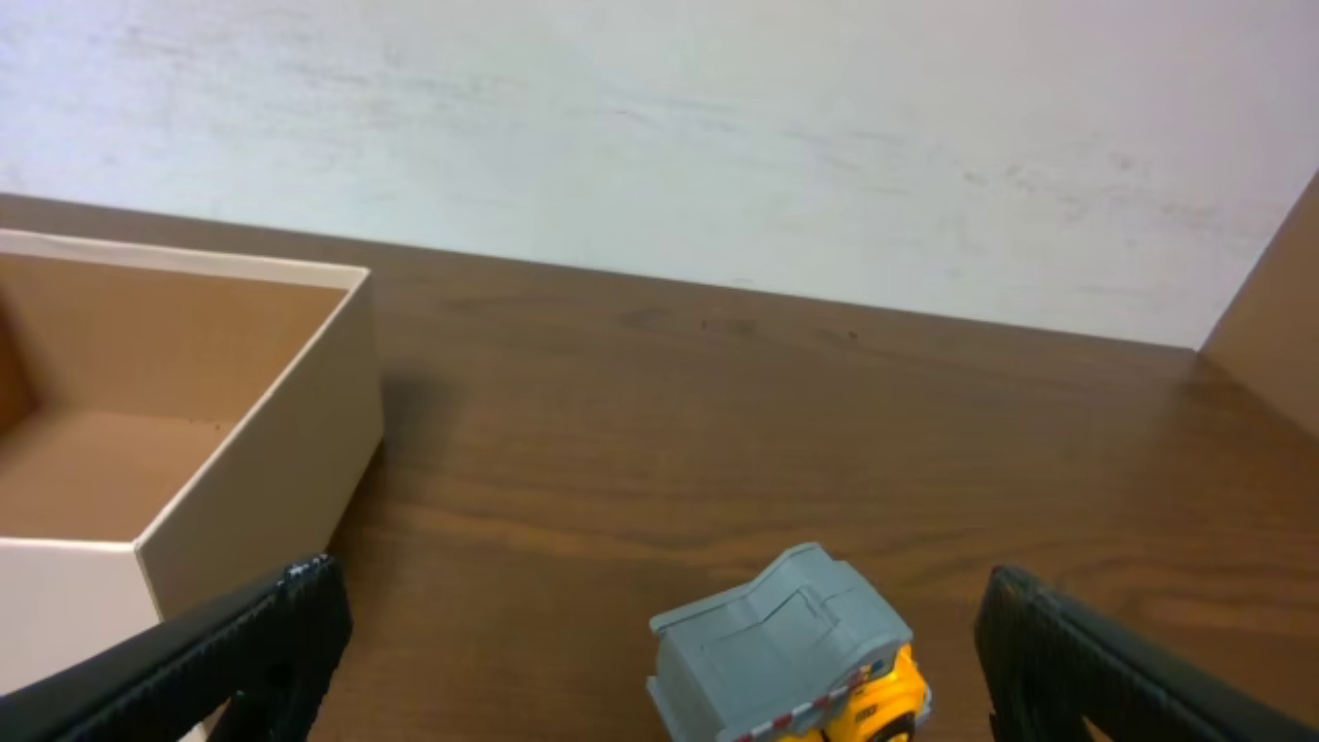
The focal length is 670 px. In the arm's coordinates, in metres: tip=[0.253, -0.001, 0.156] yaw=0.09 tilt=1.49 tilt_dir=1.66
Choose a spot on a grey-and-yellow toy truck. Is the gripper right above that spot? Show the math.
Grey-and-yellow toy truck: at (786, 660)
Spot straight below the gripper: below the picture
Offset right in the picture ≈ 0.051 m
Offset up in the picture ≈ 0.076 m
Picture right, in the arm's axes = (cos(yaw), sin(yaw)) = (cos(0.09), sin(0.09)) = (0.996, 0.090)
Picture up, in the arm's axes = (-sin(yaw), cos(yaw)) = (-0.090, 0.996)
Move = offset right × picture right + offset up × picture up = 0.051 × (0.996, 0.090) + 0.076 × (-0.090, 0.996) = (0.044, 0.080) m
Goal = tip + move = (0.253, -0.001) + (0.044, 0.080) = (0.297, 0.079) m
Distance to move = √(0.044² + 0.080²) = 0.091 m
Lined up (within 0.02 m)? 0.091 ≥ 0.02, so no
